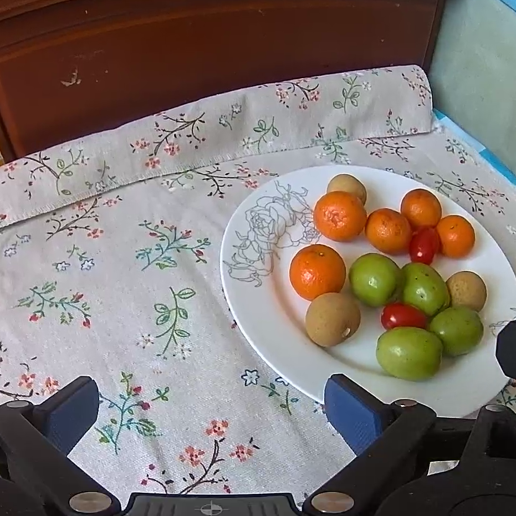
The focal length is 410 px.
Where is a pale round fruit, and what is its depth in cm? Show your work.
Location: (333, 315)
Edge pixels: (333, 292), (333, 346)
Size in the image = 346 − 292 = 54 px
Real size ≈ 2.7 cm
Depth = focal length × real size ÷ size in the image = 410 × 2.7 ÷ 54 = 20.5 cm
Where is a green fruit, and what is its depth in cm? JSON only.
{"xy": [407, 353], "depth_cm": 18.8}
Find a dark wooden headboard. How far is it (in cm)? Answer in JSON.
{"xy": [78, 42], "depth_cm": 25.3}
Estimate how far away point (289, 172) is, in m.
0.32
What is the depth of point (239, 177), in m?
0.31
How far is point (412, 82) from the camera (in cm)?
34.4
